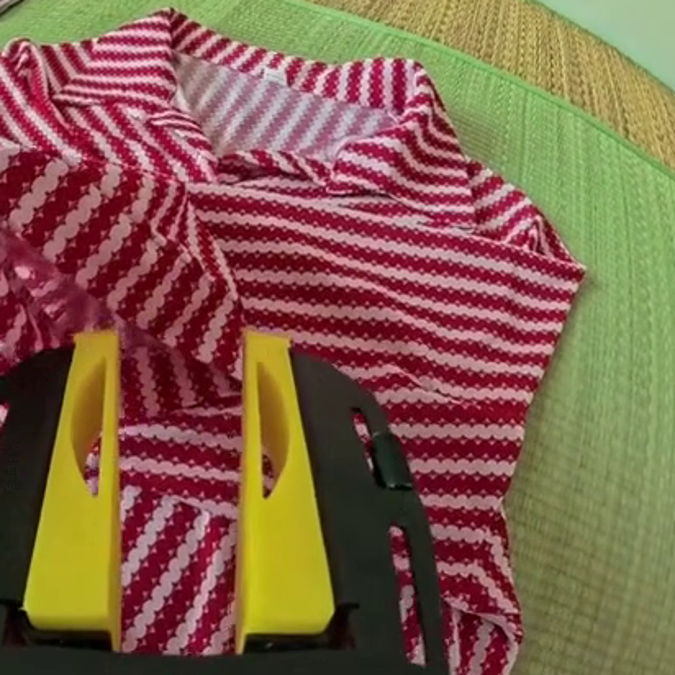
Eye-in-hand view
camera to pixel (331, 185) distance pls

28.0 cm

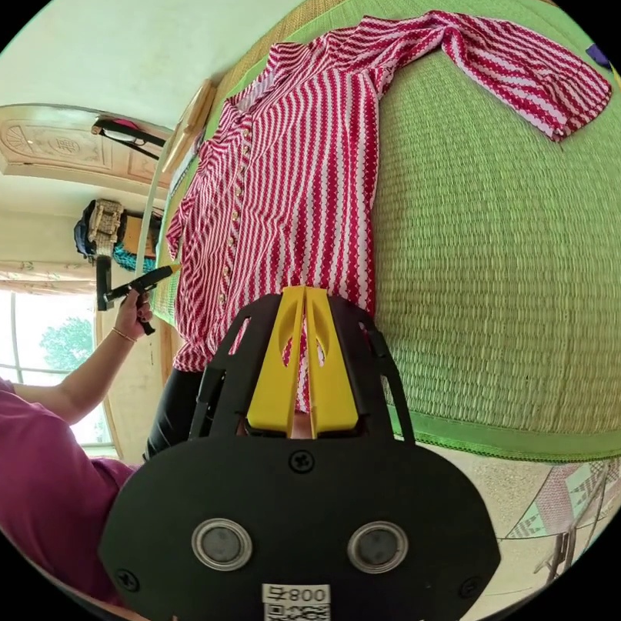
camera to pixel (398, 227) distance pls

14.6 cm

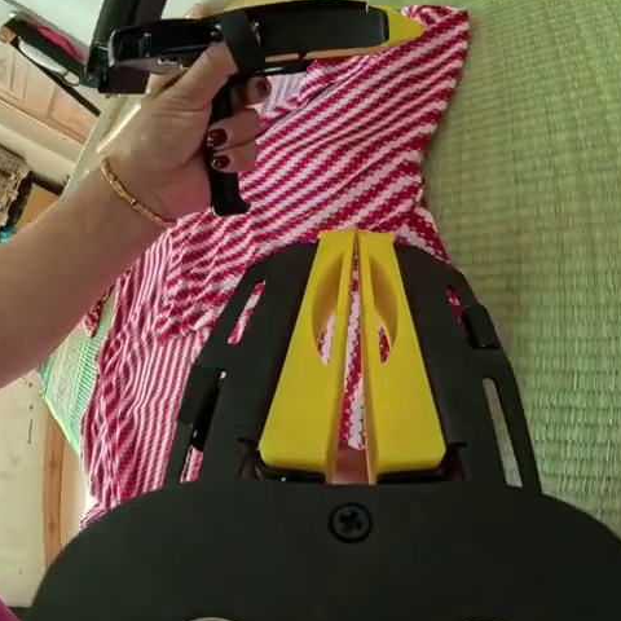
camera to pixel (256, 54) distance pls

14.2 cm

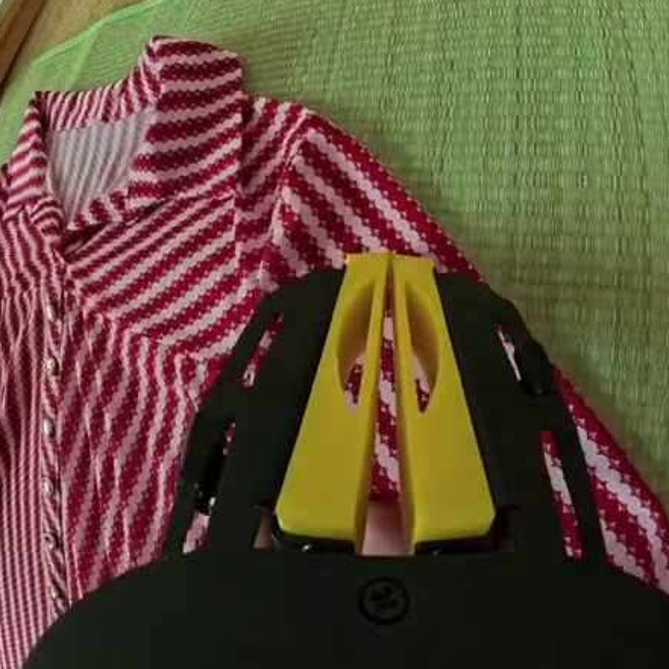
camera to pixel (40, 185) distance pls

32.0 cm

